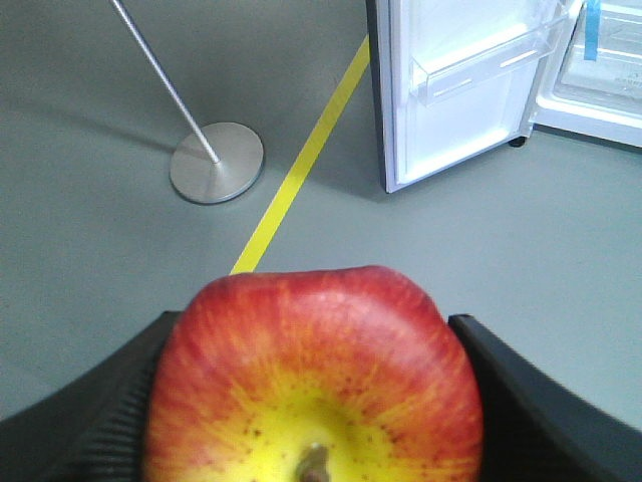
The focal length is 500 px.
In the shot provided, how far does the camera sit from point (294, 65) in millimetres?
1620

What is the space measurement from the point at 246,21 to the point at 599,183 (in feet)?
4.125

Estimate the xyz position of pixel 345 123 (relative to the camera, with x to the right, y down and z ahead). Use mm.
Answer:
(75, -297, 1463)

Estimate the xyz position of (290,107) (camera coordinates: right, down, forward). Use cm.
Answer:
(-9.2, -35.7, 153.1)

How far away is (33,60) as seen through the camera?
1.871m

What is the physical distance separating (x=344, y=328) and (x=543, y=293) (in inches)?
45.26

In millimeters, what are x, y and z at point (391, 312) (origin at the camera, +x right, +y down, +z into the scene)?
(14, 17, 96)

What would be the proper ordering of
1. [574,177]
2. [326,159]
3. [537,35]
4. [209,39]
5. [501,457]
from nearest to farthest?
[501,457], [537,35], [574,177], [326,159], [209,39]

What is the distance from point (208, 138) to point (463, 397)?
1.464m

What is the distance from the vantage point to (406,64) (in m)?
0.868

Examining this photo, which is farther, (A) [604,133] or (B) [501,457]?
(A) [604,133]

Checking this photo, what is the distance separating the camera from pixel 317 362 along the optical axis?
0.303ft

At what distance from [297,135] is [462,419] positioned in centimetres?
141.6

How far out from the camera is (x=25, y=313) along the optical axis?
1.314 meters

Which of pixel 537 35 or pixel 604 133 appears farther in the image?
pixel 604 133

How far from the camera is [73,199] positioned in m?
1.489

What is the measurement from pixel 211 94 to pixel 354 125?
0.501 meters

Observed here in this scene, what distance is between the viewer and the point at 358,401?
0.302ft

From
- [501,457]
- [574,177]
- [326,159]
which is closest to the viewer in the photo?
[501,457]

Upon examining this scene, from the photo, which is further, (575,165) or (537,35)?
(575,165)

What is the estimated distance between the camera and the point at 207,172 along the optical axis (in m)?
1.420

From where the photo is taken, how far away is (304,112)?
1511mm

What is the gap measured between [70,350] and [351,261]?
732mm
